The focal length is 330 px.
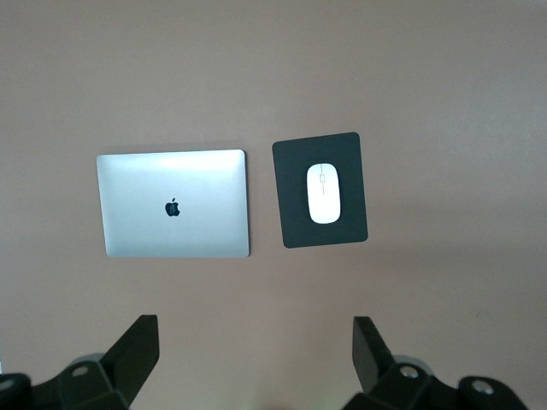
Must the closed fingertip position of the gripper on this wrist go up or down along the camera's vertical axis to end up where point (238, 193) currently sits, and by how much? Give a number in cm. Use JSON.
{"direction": "up", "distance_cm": 9.2}

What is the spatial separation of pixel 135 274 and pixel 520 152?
781mm

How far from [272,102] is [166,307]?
1.555 ft

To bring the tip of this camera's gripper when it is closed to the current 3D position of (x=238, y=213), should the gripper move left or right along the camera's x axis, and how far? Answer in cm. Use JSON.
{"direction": "left", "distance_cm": 6.2}

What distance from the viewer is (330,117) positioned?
0.614 m

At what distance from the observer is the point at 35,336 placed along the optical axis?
2.424ft

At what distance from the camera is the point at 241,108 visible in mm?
628

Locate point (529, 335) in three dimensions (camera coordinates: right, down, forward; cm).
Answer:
(48.6, 24.3, 63.1)

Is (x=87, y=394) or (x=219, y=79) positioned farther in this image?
(x=219, y=79)

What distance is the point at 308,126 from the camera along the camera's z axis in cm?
62.0

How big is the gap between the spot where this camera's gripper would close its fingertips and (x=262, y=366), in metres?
0.594

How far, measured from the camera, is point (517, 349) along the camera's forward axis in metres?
0.637

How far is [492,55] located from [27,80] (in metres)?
0.882

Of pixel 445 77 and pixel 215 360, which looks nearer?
pixel 445 77

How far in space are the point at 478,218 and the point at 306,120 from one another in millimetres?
368

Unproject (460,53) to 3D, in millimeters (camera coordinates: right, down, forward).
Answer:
(324, -273, 577)

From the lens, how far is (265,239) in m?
0.657

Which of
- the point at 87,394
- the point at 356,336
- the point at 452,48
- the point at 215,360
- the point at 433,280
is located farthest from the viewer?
the point at 215,360

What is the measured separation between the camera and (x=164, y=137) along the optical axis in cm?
64.9

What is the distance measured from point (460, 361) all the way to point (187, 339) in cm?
55.7

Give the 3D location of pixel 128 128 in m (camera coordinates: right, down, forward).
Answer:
(-0.293, -0.159, 0.654)

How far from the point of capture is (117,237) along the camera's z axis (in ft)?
2.243

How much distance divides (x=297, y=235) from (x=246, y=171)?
15.9cm

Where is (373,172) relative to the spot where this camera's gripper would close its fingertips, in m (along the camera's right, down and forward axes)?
(0.193, -0.131, 0.455)

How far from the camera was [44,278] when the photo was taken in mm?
717

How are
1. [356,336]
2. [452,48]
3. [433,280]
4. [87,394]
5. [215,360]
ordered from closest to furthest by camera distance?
[87,394] → [356,336] → [452,48] → [433,280] → [215,360]

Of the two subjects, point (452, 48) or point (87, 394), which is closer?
point (87, 394)
